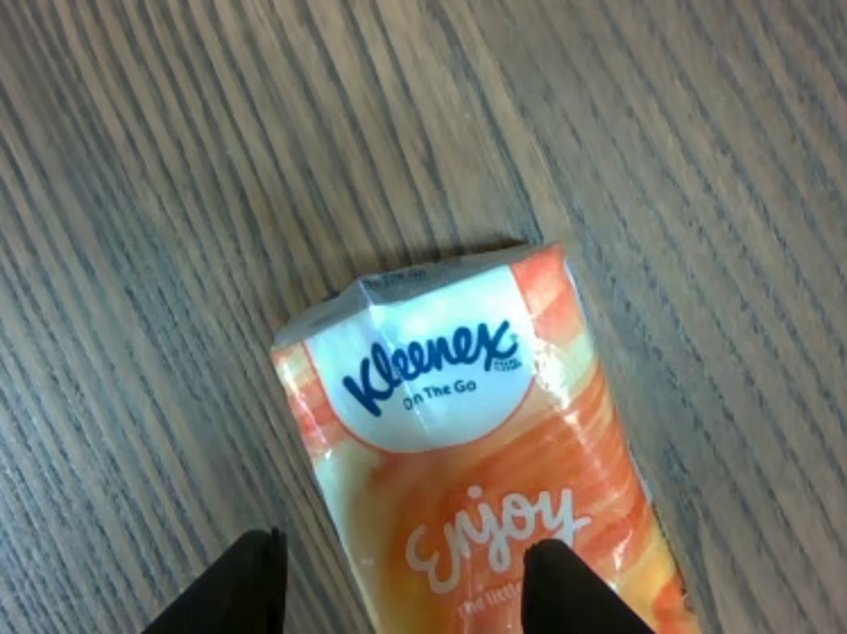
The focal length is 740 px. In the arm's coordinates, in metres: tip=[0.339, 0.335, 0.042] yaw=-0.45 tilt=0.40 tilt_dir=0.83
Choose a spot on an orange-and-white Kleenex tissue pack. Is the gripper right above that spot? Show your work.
Orange-and-white Kleenex tissue pack: pixel (440, 372)
Spot straight below the gripper: (389, 520)
Error right in the image ≈ 0.007 m
Error up in the image ≈ 0.024 m
Image right, in the arm's axes = (cos(yaw), sin(yaw)) = (cos(-0.45), sin(-0.45)) = (0.900, -0.435)
Image up, in the arm's axes = (-sin(yaw), cos(yaw)) = (0.435, 0.900)
Move = error right × image right + error up × image up = 0.007 × (0.900, -0.435) + 0.024 × (0.435, 0.900) = (0.017, 0.019) m
New position = tip + move = (0.339, 0.335) + (0.017, 0.019) = (0.356, 0.354) m
Distance to move = √(0.017² + 0.019²) = 0.025 m
Lined up (within 0.02 m)? 0.025 ≥ 0.02, so no
